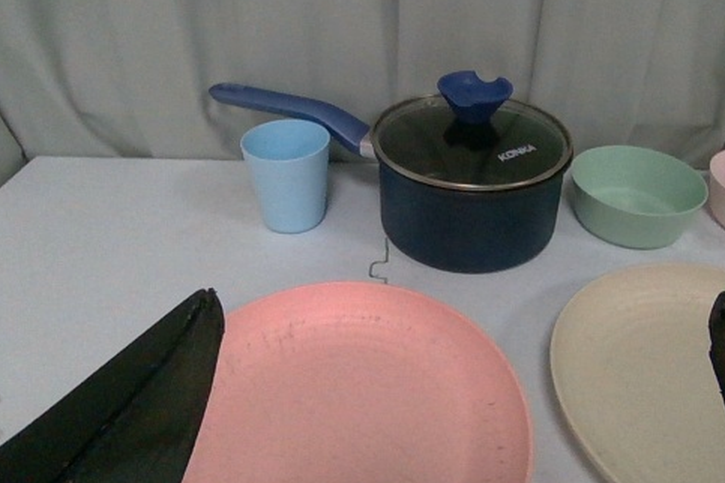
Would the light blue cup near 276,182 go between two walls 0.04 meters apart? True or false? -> false
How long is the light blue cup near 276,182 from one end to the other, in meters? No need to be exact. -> 0.10 meters
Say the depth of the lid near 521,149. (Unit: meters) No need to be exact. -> 0.49 meters
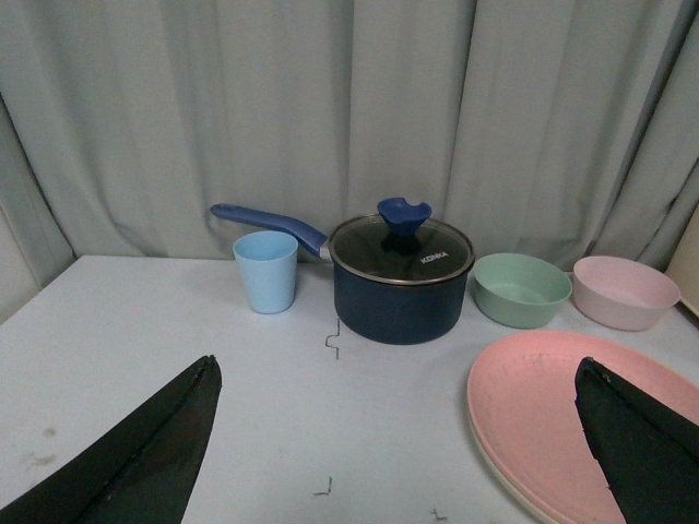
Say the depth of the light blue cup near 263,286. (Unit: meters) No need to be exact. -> 0.51 meters
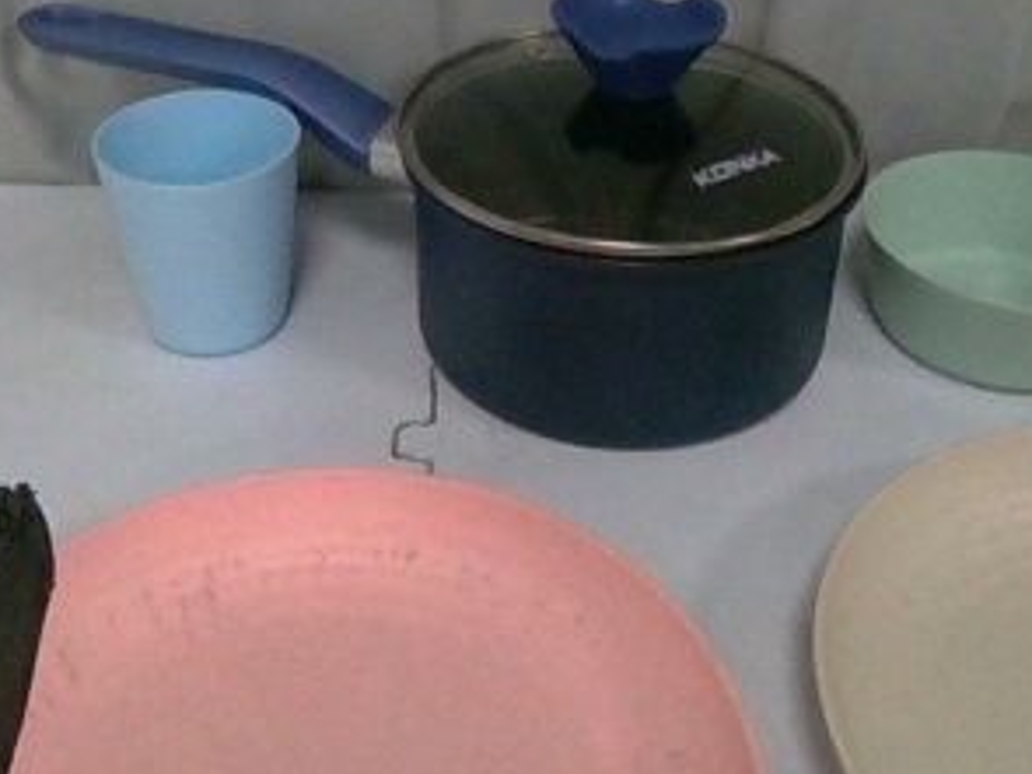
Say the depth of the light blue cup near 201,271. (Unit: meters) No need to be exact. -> 0.52 meters
